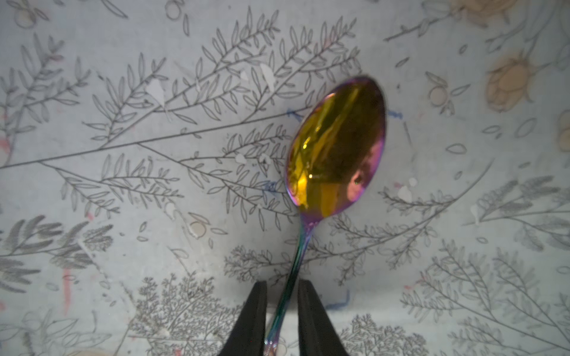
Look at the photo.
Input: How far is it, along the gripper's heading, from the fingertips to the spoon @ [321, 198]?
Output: 0.6 centimetres
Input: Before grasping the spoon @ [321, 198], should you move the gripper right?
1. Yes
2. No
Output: 1. Yes
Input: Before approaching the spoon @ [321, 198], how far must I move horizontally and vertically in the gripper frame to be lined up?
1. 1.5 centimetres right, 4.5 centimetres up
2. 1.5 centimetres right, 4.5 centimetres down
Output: 1. 1.5 centimetres right, 4.5 centimetres up
